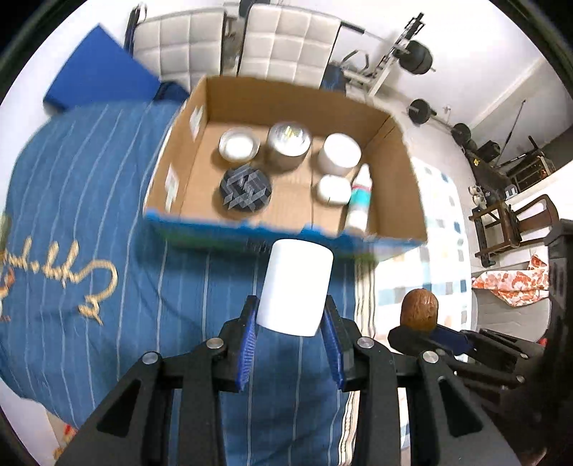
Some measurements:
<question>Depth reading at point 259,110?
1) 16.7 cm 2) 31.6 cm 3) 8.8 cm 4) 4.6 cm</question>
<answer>2</answer>
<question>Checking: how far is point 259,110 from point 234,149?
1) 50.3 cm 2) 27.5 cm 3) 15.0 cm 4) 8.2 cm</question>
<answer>4</answer>
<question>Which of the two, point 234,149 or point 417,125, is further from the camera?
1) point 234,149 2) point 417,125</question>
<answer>2</answer>
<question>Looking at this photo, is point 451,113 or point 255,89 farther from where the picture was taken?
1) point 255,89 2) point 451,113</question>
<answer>2</answer>
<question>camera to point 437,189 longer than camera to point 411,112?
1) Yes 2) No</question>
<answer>2</answer>
